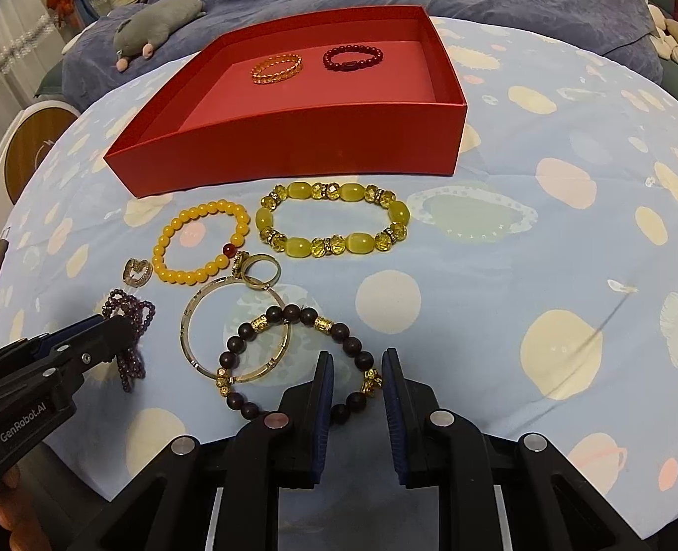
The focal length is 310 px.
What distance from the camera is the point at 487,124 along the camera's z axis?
0.187m

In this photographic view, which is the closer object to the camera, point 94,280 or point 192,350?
point 192,350

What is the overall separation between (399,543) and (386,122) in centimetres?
19.0

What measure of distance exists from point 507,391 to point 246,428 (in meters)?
0.103

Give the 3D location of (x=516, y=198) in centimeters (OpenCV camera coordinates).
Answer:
(10.1, -4.5, 15.3)

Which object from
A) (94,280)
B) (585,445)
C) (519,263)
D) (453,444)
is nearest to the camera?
(453,444)

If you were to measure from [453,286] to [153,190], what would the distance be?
219mm

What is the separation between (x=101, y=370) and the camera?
14.5cm

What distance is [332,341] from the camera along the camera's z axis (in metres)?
0.134

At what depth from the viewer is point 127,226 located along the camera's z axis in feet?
0.652

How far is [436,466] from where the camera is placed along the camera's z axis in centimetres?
6.2

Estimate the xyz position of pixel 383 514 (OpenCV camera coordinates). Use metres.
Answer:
(0.016, 0.094, 0.094)

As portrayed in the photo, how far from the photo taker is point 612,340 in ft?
0.346

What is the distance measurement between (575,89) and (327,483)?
39.4 centimetres

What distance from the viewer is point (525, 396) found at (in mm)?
106

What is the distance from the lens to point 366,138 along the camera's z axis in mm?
150

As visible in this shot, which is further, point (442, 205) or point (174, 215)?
point (174, 215)
